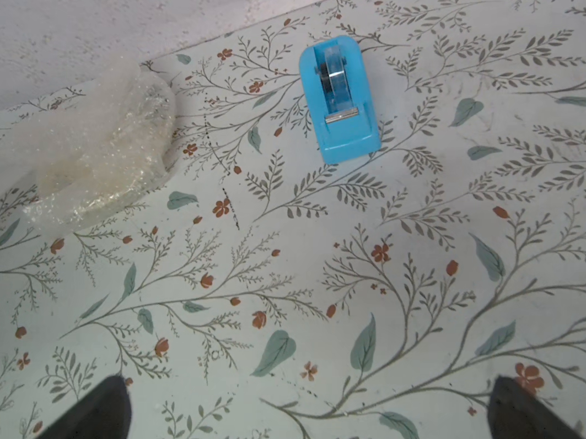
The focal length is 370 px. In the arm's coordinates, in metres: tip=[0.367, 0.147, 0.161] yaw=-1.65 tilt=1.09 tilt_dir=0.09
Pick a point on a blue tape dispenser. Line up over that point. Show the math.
Blue tape dispenser: pixel (331, 62)
Where the gripper would land: (391, 433)
Gap right in the image ≈ -0.013 m
Gap up in the image ≈ 0.237 m
Image right, in the arm's axes = (cos(yaw), sin(yaw)) = (cos(-1.65), sin(-1.65)) = (-0.079, -0.997)
Image up, in the arm's axes = (-sin(yaw), cos(yaw)) = (0.997, -0.079)
Move = gap right · image right + gap up · image up = -0.013 · (-0.079, -0.997) + 0.237 · (0.997, -0.079) = (0.237, -0.006) m
Target = tip + move = (0.367, 0.147) + (0.237, -0.006) = (0.604, 0.141) m
Length of the move = √(0.237² + (-0.006)²) = 0.237 m
Already lined up (within 0.02 m)? 0.237 ≥ 0.02, so no
